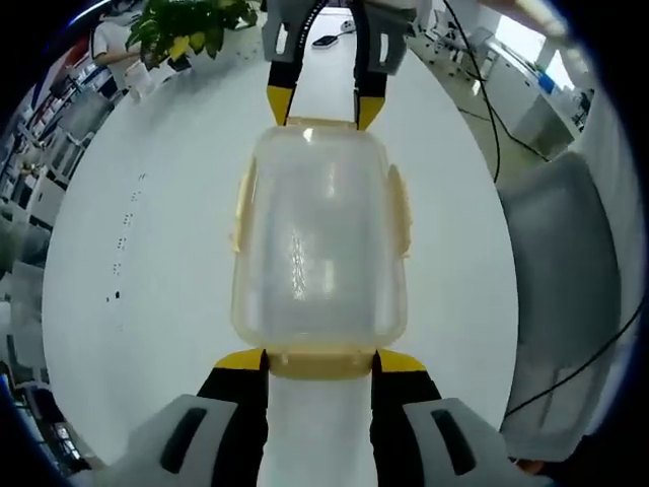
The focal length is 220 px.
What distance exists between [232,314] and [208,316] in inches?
1.27

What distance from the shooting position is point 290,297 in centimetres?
17.5

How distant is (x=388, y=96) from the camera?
320 millimetres

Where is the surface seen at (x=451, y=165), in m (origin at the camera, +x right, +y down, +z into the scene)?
(0.202, -0.131, 0.269)

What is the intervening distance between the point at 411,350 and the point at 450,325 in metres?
0.057

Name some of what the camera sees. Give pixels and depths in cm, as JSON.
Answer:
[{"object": "white round desk", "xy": [142, 265], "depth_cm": 23.0}]

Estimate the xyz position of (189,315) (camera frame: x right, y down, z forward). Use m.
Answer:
(-0.157, 0.076, 0.212)

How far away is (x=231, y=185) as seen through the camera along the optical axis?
0.855 ft

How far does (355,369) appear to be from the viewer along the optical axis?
0.107 metres

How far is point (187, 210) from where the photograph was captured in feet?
0.827

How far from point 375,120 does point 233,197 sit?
0.251 metres

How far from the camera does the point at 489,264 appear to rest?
22.4 cm

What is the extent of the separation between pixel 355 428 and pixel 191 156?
44.5 cm

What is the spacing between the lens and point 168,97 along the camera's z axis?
36.7cm

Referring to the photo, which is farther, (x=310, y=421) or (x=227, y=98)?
(x=227, y=98)

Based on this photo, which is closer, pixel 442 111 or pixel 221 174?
pixel 221 174

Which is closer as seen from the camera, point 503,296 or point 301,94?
point 503,296

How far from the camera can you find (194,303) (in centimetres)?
21.6
